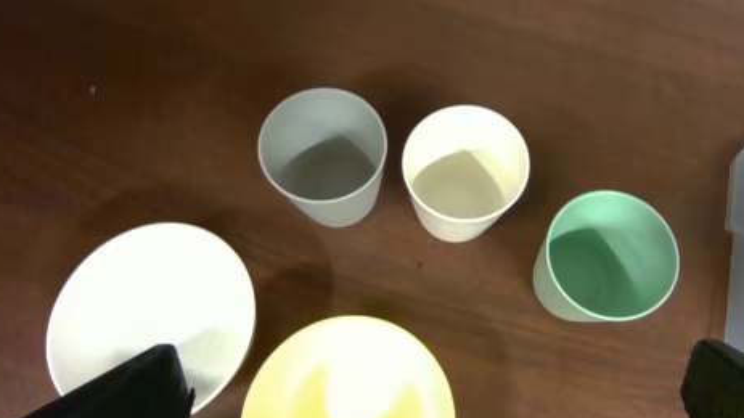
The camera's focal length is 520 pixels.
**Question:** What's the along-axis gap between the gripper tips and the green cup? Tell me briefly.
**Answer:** Estimated 23.7 centimetres.

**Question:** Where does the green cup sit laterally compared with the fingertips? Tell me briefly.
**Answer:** Looks like 11.7 centimetres to the right.

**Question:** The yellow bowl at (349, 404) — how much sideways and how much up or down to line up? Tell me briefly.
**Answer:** Roughly 5.9 centimetres to the left and 20.1 centimetres down.

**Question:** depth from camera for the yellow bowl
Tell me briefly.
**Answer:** Roughly 33.4 centimetres.

